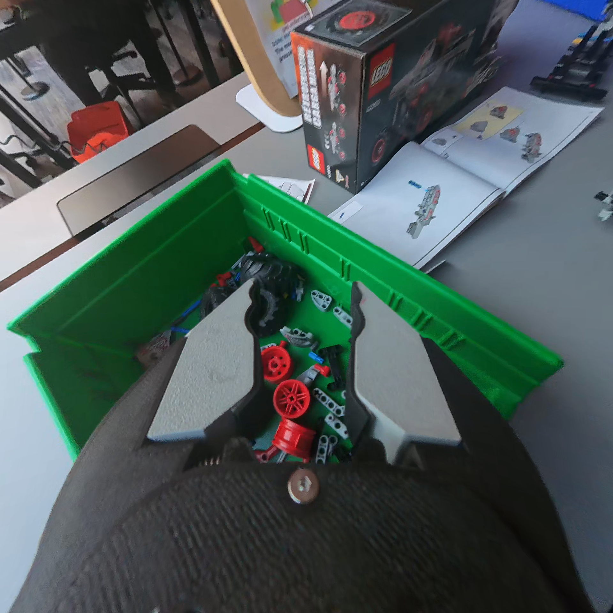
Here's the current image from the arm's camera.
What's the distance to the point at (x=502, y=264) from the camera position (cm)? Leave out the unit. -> 26.6
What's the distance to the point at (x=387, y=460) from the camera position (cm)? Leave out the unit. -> 6.7
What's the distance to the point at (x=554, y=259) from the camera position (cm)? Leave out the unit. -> 26.1
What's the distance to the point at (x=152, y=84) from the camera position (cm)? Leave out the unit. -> 183.9
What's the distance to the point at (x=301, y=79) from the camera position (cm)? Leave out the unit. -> 26.6
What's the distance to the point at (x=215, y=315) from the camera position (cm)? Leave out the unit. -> 10.3
